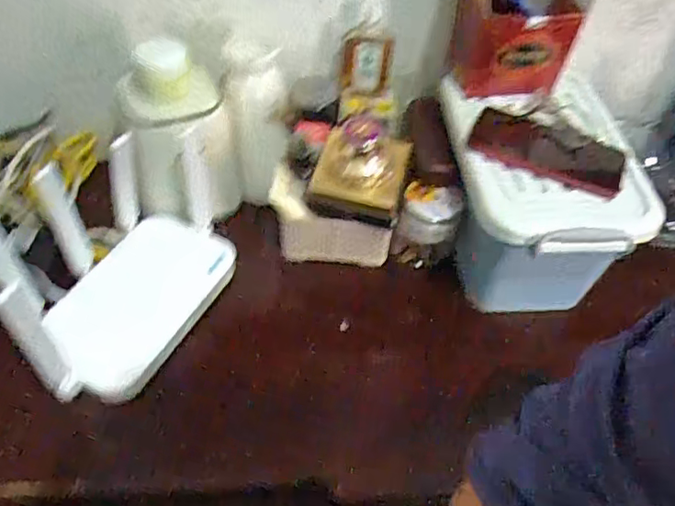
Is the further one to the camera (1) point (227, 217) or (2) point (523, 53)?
(1) point (227, 217)

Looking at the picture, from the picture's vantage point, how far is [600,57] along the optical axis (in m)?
0.71

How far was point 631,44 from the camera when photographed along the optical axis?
726 mm

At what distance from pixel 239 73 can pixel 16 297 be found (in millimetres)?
336

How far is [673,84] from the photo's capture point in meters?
0.79

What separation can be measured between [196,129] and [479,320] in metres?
0.41

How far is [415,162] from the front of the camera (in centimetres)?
65.7

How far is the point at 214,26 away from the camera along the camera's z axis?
0.69 meters

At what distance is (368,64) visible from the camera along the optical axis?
0.69m

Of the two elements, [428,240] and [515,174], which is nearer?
[515,174]

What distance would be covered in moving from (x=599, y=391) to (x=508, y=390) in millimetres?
416

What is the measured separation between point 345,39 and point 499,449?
0.49 meters

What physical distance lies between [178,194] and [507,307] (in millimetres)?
408

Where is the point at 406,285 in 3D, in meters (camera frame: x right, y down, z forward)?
(0.087, 0.041, 0.729)

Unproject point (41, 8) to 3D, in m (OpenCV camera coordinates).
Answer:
(-0.348, -0.287, 0.702)

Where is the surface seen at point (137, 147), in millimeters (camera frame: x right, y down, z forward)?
(-205, -108, 605)

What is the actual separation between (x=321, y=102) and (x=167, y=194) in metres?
0.23

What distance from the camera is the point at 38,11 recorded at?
2.312 ft

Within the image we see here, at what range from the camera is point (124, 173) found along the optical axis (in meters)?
0.62

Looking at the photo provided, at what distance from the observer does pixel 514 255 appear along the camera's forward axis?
1.914ft
